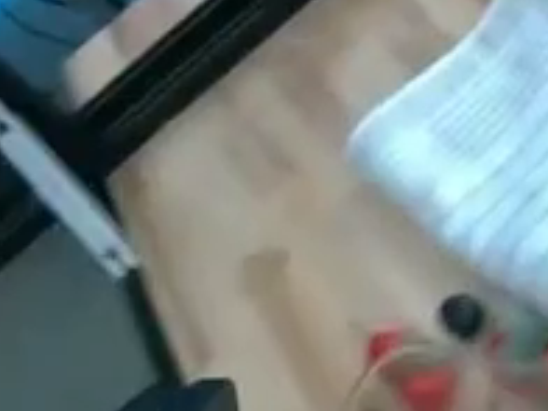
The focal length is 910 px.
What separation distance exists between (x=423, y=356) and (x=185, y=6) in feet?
1.494

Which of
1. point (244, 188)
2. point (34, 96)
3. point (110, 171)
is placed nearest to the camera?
point (244, 188)

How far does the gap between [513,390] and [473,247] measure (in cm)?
8.3

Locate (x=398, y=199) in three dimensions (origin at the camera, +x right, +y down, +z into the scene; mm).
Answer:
(75, -3, 546)

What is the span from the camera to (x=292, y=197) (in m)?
0.633

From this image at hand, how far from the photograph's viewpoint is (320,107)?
0.667 meters

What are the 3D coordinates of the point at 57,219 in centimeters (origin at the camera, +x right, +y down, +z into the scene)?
(-16.6, 1.3, 78.6)

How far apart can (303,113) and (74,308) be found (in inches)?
8.70

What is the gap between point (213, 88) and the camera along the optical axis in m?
0.761

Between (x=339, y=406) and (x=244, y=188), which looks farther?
(x=244, y=188)

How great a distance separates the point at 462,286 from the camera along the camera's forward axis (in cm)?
50.4

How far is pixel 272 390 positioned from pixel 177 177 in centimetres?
22.6

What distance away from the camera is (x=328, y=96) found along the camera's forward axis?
66.8cm

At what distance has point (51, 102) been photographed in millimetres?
737

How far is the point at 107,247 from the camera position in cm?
69.7

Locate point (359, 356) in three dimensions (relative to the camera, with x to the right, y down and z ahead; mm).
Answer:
(49, 87, 523)

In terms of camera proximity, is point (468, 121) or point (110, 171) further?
point (110, 171)

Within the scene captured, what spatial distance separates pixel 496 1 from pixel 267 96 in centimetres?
20.5

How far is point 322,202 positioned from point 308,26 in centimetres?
18.2

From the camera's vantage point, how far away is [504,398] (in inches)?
17.69

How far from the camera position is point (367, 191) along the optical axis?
591 mm

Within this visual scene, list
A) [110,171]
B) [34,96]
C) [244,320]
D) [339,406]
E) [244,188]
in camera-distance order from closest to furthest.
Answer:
1. [339,406]
2. [244,320]
3. [244,188]
4. [34,96]
5. [110,171]

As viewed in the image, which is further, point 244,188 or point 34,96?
point 34,96
